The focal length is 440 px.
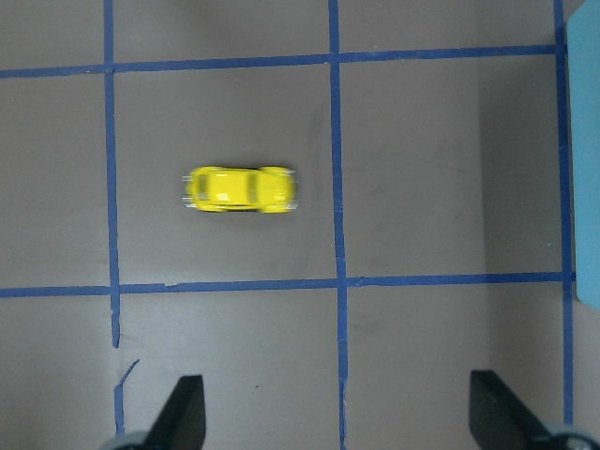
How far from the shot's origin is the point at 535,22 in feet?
1.509

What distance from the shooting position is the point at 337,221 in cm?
47.1

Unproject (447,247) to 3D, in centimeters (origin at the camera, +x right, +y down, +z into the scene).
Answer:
(15.6, 2.5, 46.8)

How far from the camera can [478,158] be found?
0.465m

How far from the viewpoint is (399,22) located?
464 mm

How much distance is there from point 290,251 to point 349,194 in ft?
0.292

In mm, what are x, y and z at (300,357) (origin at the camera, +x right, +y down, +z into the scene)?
(-2, 144, 474)

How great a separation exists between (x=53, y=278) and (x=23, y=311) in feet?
0.166

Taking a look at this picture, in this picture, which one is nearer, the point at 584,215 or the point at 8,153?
the point at 584,215

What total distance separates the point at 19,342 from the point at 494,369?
1.713ft

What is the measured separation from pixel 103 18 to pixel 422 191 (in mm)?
393

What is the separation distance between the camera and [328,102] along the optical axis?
468 mm

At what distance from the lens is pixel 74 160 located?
476 millimetres

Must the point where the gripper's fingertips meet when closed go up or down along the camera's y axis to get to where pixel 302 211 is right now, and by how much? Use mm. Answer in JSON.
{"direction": "up", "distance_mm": 72}

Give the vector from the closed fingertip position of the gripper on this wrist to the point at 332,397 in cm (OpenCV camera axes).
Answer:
(2.1, 13.0, 31.4)

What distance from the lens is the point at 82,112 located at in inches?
18.67

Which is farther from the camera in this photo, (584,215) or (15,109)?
(15,109)

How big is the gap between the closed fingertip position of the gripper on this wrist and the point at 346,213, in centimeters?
32.0

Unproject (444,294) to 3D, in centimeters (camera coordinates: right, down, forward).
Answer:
(15.3, 7.5, 46.9)

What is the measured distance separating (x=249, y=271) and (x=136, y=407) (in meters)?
0.196

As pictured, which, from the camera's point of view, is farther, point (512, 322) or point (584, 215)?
point (512, 322)

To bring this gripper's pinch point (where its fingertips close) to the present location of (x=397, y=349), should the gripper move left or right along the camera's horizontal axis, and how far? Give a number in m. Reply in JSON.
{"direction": "right", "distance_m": 0.092}

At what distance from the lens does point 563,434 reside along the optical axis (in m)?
0.105

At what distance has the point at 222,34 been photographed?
18.46 inches

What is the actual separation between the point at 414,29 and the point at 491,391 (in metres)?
0.427
